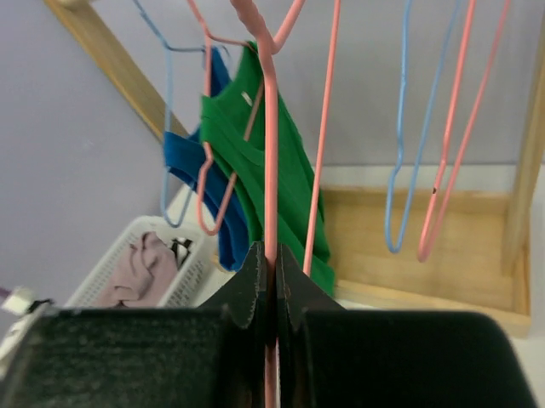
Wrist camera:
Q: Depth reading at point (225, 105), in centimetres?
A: 38.3 centimeters
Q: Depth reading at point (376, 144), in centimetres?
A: 75.8 centimeters
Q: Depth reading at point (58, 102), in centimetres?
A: 77.3 centimeters
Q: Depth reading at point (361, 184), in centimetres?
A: 78.9 centimeters
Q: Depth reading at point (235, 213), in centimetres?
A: 42.8 centimeters
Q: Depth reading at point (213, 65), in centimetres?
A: 51.8 centimeters
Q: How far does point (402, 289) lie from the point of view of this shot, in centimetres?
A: 58.1 centimeters
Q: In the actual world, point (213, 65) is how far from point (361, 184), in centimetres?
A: 43.8 centimeters
